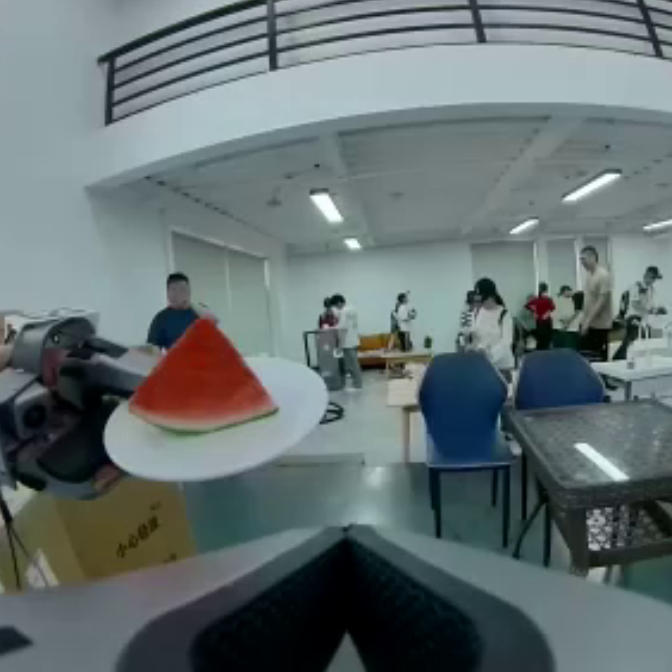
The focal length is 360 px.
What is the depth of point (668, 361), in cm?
224.9
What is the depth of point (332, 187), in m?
3.963
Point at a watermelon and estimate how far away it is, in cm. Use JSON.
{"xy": [201, 382], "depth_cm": 21.8}
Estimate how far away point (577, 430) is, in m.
1.070
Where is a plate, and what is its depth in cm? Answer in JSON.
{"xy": [275, 437], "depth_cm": 21.3}
